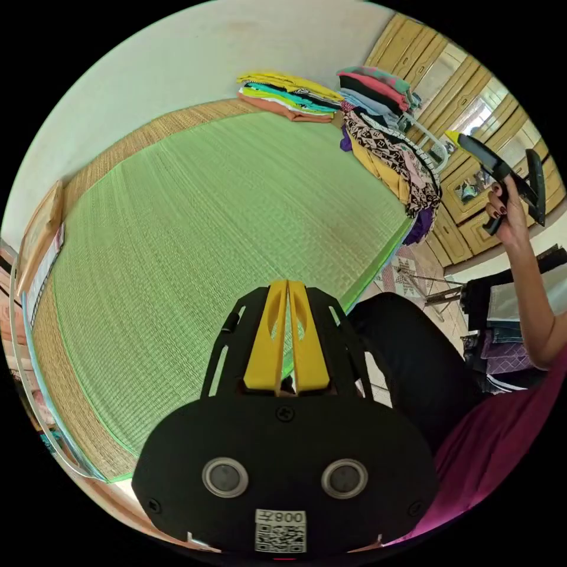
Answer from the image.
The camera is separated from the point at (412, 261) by 106.0 centimetres.
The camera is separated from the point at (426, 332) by 24.0 centimetres.
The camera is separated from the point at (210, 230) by 25.3 centimetres.
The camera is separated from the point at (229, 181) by 29.1 centimetres.
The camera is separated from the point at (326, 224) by 30.9 centimetres.
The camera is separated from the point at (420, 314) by 26.2 centimetres.
